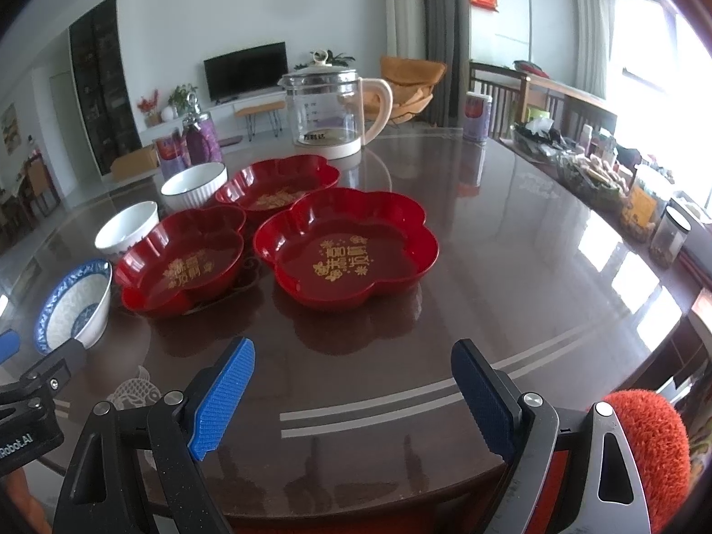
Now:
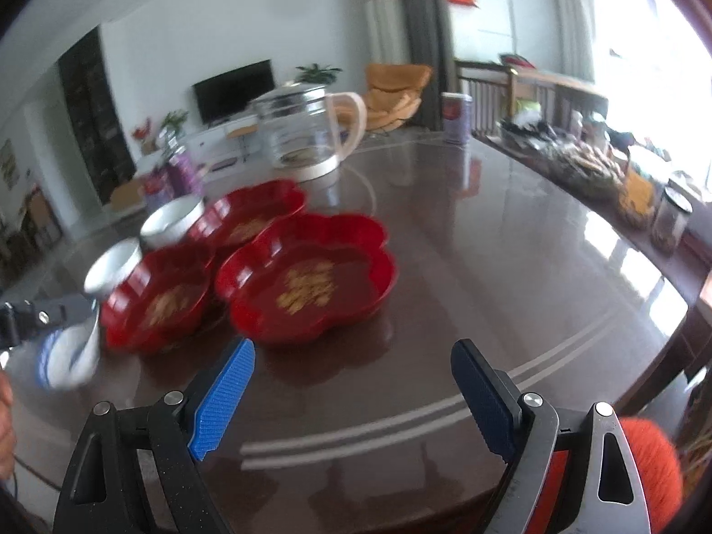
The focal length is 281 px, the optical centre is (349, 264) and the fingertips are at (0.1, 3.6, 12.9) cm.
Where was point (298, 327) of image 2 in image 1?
[338, 294]
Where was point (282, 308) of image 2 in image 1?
[321, 275]
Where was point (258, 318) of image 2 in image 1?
[296, 283]
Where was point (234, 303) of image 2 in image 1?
[272, 266]
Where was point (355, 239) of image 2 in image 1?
[391, 216]
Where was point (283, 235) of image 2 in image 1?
[318, 206]
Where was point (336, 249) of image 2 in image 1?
[368, 225]
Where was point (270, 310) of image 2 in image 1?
[307, 277]
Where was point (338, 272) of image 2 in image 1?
[371, 247]
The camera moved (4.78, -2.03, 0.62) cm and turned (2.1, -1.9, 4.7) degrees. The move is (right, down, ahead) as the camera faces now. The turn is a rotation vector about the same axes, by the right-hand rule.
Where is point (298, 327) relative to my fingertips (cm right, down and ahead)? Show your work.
Same point in image 1: (338, 294)
Lens distortion: small
Without the rotation = (338, 294) rotated by (-2.1, 1.9, -4.7) degrees = (350, 305)
Disparity in x = 350 - 298 = 52 px
Pixels from centre = 350 - 349 = 1 px
Depth = (focal length * move right - pixels from centre * move ahead) / disparity = (281 * 4.78 - 1 * 0.62) / 52 = (1343.18 - 0.62) / 52 = 1342.56 / 52 = 25.8 cm
Right of the camera ≈ -4.8 cm
Down from the camera ≈ 6.0 cm
Offset = (right, down, depth) - fingertips = (-4.8, 6.0, 25.8) - (0.1, 3.6, 12.9) = (-4.9, 2.4, 12.9) cm
Would closing now pinch that exact spot? no
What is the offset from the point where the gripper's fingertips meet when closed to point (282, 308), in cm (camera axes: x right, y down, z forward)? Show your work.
Same point in image 1: (321, 275)
Lens distortion: small
Without the rotation = (321, 275) rotated by (-2.1, 1.9, -4.7) degrees = (332, 287)
Disparity in x = 332 - 282 = 50 px
Pixels from centre = 332 - 349 = -17 px
Depth = (focal length * move right - pixels from centre * move ahead) / disparity = (281 * 4.78 - (-17) * 0.62) / 50 = (1343.18 - (-10.54)) / 50 = 1353.72 / 50 = 27.1 cm
Right of the camera ≈ -6.6 cm
Down from the camera ≈ 4.4 cm
Offset = (right, down, depth) - fingertips = (-6.6, 4.4, 27.1) - (0.1, 3.6, 12.9) = (-6.7, 0.8, 14.2) cm
Would closing now pinch that exact spot? no
